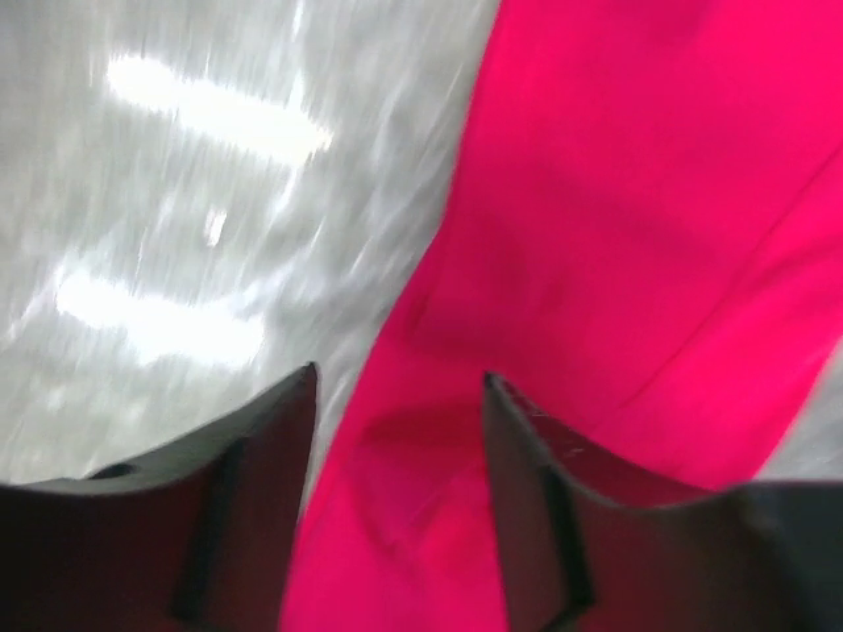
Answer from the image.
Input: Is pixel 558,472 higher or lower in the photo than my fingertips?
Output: lower
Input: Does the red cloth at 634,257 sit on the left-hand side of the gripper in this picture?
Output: nope
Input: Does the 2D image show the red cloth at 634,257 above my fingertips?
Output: yep
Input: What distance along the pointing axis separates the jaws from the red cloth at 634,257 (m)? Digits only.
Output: 0.088
